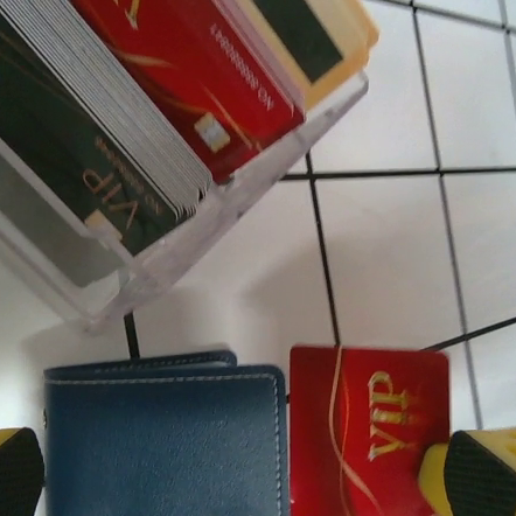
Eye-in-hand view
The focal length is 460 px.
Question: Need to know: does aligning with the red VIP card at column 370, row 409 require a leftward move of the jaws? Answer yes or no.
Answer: no

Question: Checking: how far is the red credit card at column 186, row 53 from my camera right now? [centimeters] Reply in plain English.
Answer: 13.4 centimeters or so.

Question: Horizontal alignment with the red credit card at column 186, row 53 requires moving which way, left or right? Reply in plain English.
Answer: Should be left.

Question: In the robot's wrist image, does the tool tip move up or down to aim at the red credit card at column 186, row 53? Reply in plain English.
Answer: Shift up.

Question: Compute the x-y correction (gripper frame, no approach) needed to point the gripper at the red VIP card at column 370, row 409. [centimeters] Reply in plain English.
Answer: Shift 4.3 centimeters to the right and 3.4 centimeters down.

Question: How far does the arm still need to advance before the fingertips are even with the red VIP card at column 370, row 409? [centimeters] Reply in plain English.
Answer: About 5.1 centimeters.

